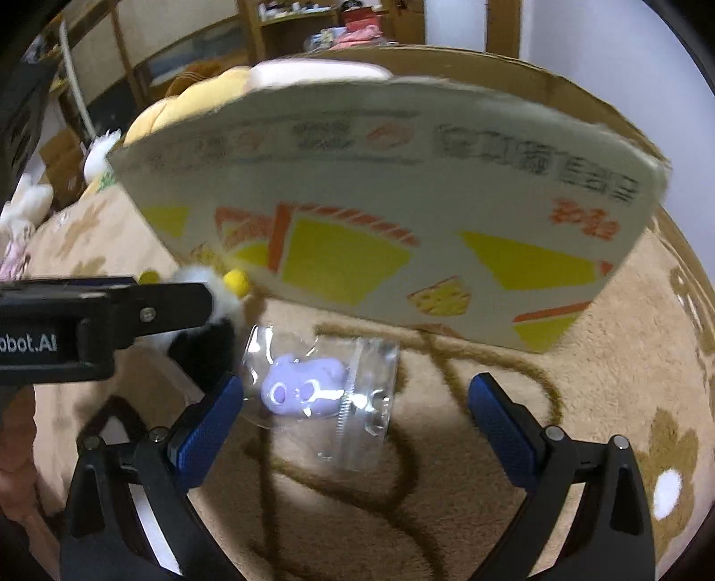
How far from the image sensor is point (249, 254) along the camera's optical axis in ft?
0.405

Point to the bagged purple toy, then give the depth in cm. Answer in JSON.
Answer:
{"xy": [304, 389], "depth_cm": 11.2}

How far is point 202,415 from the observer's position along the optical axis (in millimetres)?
75

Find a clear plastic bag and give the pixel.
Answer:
(357,402)

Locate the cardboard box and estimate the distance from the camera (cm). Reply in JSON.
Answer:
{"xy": [402, 187], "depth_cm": 7.0}

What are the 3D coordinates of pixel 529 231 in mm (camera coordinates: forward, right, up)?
(66, 49, 19)

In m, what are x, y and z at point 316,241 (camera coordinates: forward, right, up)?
(0.101, -0.015, 0.021)

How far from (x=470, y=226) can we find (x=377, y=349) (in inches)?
2.90

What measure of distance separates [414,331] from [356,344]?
2.9 centimetres

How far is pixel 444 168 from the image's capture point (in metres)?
0.061

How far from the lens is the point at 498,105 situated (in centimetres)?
4.2

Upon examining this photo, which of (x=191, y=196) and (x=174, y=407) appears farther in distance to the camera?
(x=174, y=407)

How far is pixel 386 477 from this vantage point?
0.097m

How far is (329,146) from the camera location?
65mm

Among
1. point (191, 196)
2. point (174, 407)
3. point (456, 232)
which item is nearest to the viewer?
point (456, 232)

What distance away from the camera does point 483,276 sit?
8.8 centimetres

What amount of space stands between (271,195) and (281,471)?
11.4 cm

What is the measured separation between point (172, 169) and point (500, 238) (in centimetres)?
12.4

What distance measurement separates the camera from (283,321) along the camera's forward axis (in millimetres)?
147
